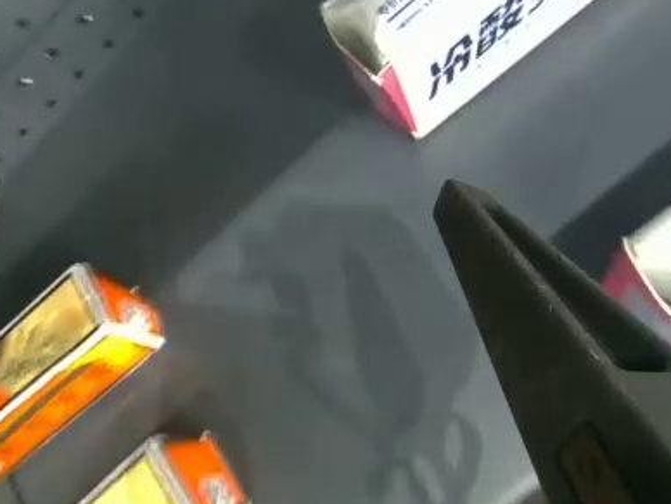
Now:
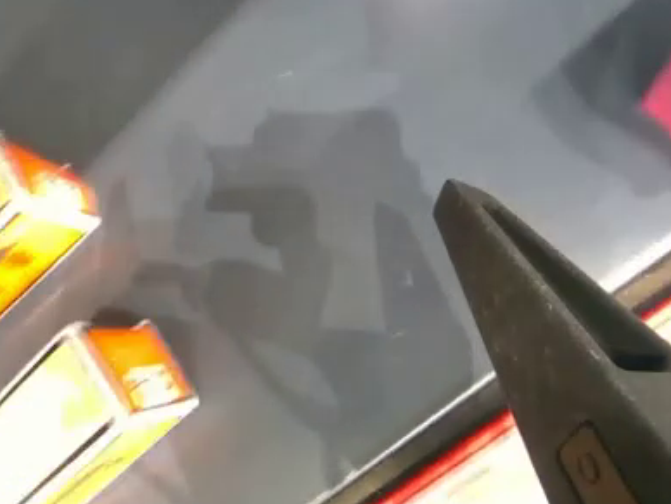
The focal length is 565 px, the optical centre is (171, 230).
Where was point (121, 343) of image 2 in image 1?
[190, 454]
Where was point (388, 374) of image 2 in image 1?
[421, 494]
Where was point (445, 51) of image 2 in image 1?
hidden
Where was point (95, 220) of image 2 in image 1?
[160, 340]
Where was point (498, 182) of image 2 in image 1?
hidden
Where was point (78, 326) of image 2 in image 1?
[158, 438]
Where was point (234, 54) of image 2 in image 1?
[283, 204]
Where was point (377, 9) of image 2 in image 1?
[405, 178]
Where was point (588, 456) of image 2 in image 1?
on the gripper
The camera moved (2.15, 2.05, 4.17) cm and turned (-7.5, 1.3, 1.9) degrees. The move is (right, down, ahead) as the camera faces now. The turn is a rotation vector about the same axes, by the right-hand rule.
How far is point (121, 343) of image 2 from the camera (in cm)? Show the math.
Match in image 1: (190, 454)
Lens distortion: small
Corrected for the turn = (190, 454) rotated by (7.5, -1.3, -1.9) degrees = (183, 372)
Shift in x = 183 - 121 = 62 px
Pixels from centre = 183 - 171 = 12 px
Depth = (focal length × move right - pixels from centre × move ahead) / shift = (565 × 2.15 - 12 × 4.17) / 62 = (1214.75 - 50.04) / 62 = 1164.71 / 62 = 18.8 cm
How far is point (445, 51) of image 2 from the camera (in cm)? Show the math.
Match in image 1: hidden, so can't triangulate
Depth ≈ 18.2 cm
